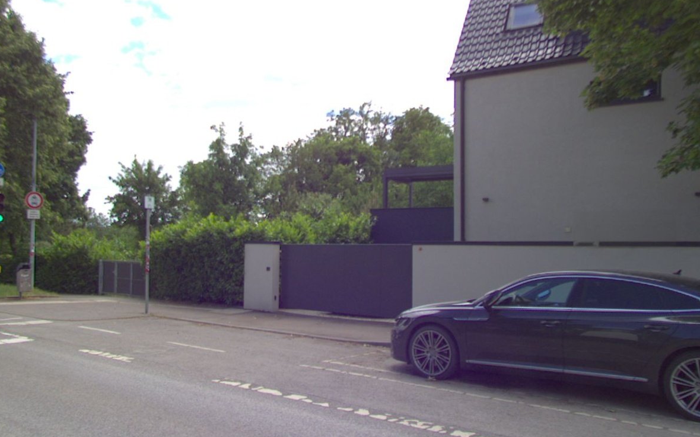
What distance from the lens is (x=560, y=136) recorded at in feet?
51.0

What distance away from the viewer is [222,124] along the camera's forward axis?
46.9 metres

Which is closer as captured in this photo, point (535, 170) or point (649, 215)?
point (649, 215)

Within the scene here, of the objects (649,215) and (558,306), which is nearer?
(558,306)

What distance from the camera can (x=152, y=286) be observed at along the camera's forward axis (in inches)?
931

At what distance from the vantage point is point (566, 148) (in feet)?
50.8

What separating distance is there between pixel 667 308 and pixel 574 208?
9483 millimetres

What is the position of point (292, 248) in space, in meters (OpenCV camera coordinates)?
(-1.52, 0.75, 15.18)

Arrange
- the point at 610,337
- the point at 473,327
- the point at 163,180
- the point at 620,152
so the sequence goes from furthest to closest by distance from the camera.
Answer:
the point at 163,180
the point at 620,152
the point at 473,327
the point at 610,337

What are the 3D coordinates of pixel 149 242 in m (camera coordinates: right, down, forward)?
(-7.51, 0.86, 21.44)

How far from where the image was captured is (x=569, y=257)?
1089 centimetres

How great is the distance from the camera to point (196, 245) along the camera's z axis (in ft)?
57.1

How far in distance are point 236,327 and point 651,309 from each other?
333 inches

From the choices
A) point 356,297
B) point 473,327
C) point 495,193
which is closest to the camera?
point 473,327

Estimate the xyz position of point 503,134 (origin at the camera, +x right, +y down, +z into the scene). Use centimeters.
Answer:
(398, -213, 1616)

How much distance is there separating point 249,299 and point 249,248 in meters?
1.32

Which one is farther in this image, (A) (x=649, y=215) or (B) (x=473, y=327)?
(A) (x=649, y=215)

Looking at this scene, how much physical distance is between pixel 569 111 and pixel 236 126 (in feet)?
112

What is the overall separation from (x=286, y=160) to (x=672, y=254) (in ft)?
170

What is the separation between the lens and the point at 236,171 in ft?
152

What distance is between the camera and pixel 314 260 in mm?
14707

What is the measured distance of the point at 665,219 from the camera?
14.5 m

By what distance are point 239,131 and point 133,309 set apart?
31.9 m
